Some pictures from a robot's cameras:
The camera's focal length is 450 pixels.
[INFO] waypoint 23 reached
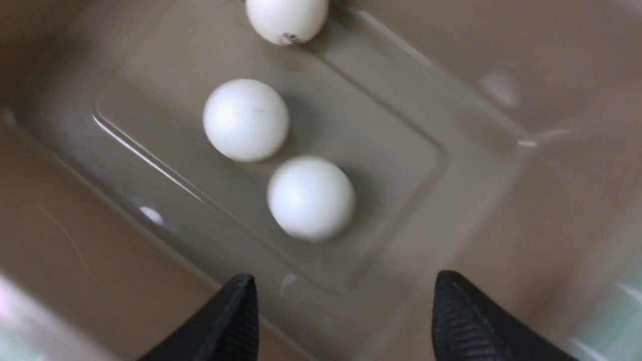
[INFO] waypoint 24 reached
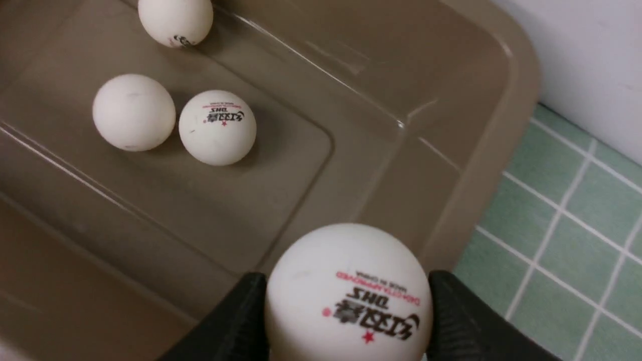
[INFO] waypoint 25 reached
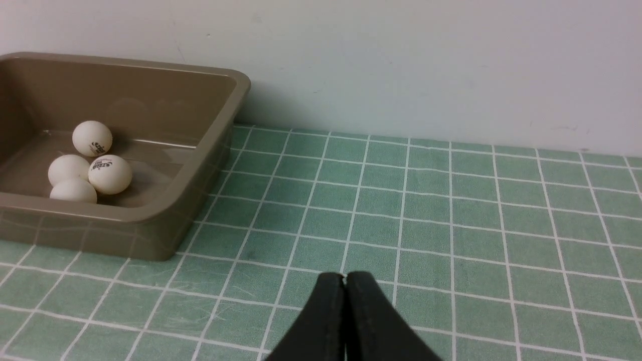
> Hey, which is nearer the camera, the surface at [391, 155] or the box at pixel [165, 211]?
the box at pixel [165, 211]
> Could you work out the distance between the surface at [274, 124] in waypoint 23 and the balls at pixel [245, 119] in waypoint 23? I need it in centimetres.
about 1.4 centimeters
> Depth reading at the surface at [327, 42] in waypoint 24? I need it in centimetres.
about 26.9 centimeters
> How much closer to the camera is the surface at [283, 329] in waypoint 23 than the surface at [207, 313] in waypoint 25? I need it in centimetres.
13.8 centimeters
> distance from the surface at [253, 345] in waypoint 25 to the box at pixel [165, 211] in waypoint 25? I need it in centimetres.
about 12.1 centimeters
